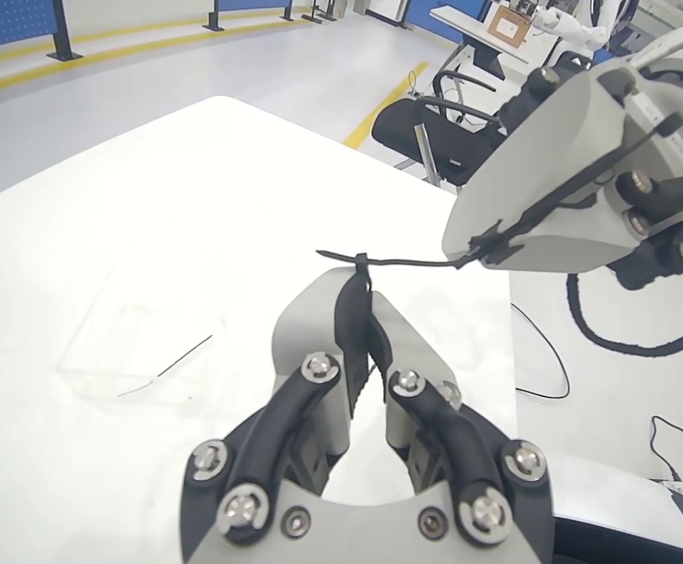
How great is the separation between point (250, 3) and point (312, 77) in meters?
1.114

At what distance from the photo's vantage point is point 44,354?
0.257 meters

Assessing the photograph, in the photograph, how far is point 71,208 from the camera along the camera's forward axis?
36.0cm

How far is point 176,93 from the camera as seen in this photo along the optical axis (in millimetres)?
1938

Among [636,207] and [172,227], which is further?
[172,227]

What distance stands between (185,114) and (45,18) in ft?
6.446

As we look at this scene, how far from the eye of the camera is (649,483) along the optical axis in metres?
0.600

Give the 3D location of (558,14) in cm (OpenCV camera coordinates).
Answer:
(115.7, -145.0, 162.0)

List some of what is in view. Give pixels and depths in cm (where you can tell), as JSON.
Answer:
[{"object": "clear shallow tray", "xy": [124, 349]}, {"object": "thin black zip tie", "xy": [410, 264]}, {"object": "black chair", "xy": [440, 135], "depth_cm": 115.6}]

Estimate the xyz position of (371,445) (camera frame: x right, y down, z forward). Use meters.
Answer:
(0.026, 0.138, 0.270)

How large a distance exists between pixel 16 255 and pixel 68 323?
9.8 cm

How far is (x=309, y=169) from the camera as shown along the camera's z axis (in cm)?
53.5

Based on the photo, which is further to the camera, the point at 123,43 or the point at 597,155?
the point at 123,43

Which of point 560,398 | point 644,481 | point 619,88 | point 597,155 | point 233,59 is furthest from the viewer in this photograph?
point 233,59

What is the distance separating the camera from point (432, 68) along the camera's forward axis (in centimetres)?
379.2

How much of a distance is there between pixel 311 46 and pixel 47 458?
12.460 feet

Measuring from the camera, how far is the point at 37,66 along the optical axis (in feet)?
5.595

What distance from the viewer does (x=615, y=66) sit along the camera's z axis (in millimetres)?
112
